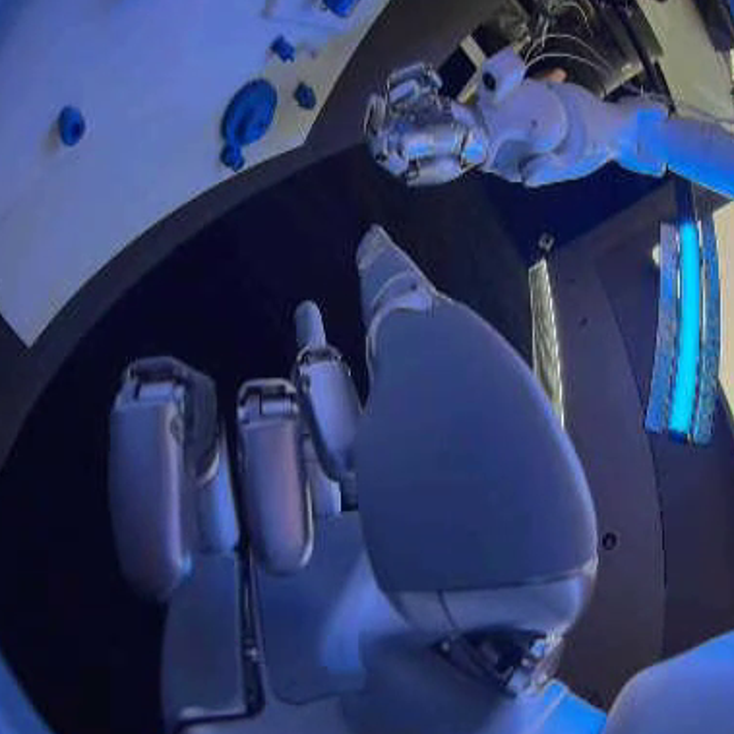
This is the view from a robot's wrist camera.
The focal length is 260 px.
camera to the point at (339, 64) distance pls Around 236 mm.
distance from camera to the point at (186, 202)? Around 219 mm.
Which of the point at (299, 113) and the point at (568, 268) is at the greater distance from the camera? The point at (568, 268).
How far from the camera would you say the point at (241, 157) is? Around 219 mm.
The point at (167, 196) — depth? Around 186 mm.
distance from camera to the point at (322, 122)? Around 336 mm.
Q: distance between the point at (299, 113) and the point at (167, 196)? Around 183 mm.
